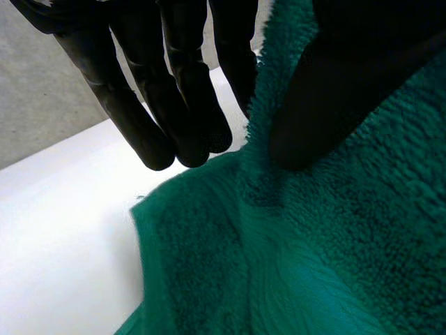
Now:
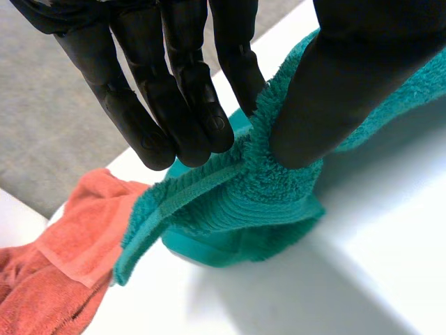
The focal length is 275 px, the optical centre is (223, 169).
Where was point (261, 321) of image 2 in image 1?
out of view
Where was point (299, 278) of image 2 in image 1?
out of view
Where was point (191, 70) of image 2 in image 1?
moved
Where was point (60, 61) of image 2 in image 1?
out of view
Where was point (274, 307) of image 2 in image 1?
out of view
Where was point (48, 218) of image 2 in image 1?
out of view
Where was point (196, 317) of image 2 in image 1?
out of view
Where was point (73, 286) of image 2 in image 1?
out of view
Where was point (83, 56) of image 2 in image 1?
on the gripper
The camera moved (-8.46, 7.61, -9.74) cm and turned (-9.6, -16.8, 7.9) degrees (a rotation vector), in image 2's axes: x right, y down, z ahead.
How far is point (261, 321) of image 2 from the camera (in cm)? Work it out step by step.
Same point in image 1: out of view, so can't triangulate
Estimated depth ≈ 19.3 cm
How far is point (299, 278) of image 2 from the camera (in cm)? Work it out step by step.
Same point in image 1: out of view, so can't triangulate
Estimated depth ≈ 19.9 cm
